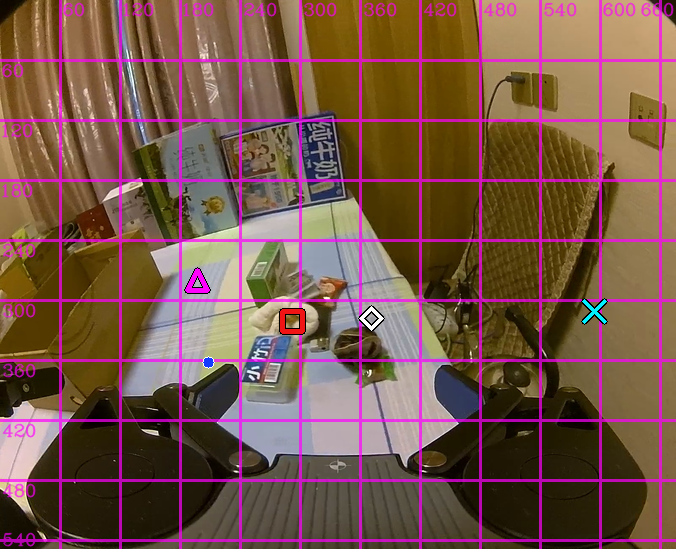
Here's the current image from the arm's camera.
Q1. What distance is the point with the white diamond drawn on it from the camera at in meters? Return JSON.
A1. {"answer_m": 0.437}

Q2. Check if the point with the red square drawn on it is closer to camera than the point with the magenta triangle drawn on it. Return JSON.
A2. {"answer": true}

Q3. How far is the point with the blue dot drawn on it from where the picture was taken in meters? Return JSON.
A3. {"answer_m": 0.410}

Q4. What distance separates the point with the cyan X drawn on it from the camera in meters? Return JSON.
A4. {"answer_m": 0.570}

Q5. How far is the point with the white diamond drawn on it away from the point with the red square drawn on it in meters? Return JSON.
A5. {"answer_m": 0.110}

